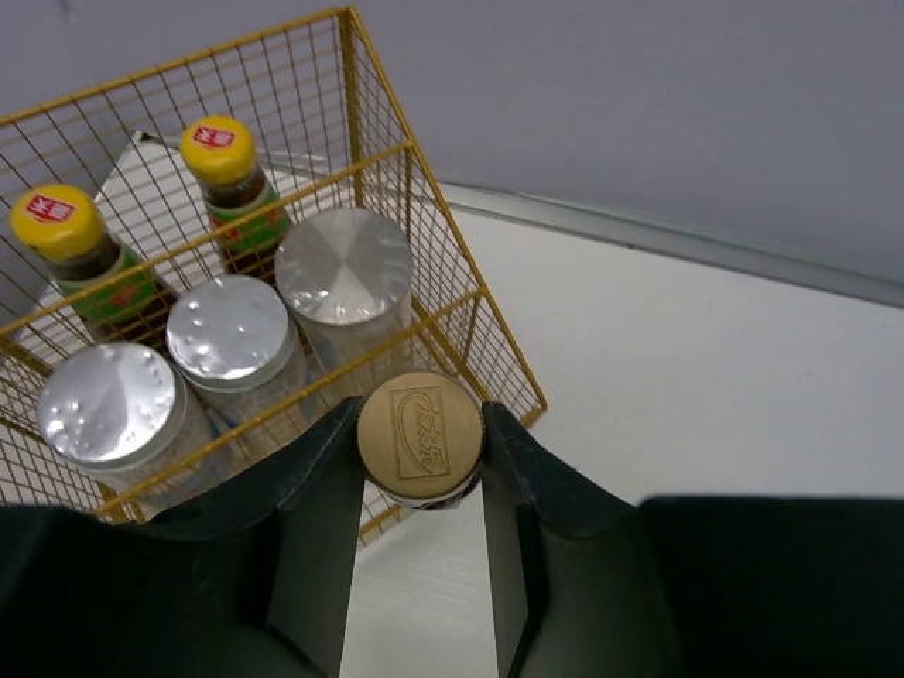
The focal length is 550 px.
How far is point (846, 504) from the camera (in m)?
0.034
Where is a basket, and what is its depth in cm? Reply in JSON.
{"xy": [328, 109], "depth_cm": 50.8}
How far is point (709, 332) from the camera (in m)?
0.498
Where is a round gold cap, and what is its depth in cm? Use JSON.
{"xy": [421, 423], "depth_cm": 11.9}
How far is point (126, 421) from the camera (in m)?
0.236
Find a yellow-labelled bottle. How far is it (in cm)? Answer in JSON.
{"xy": [54, 219], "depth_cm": 22.7}
